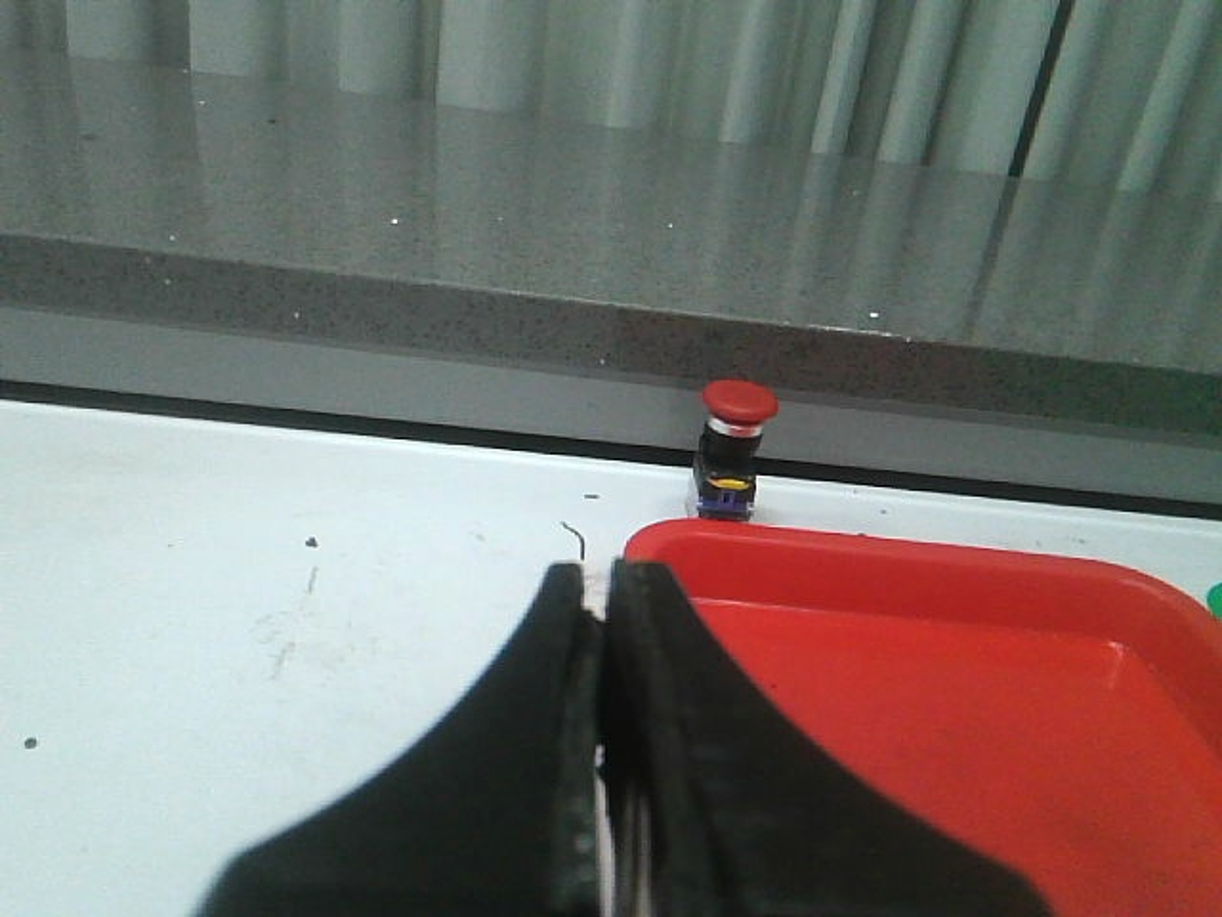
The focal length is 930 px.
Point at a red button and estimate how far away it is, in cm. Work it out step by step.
Pixel: (739, 402)
Edges: (702, 398), (778, 406)
Span in the image = √((778 − 702)² + (406 − 398)²) = 76 px
Real span ≈ 3.8 cm
Depth = focal length × real span ÷ span in the image = 930 × 3.8 ÷ 76 = 46.5 cm
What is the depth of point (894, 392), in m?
0.539
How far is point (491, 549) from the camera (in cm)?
45.7
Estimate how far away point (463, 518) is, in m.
0.478
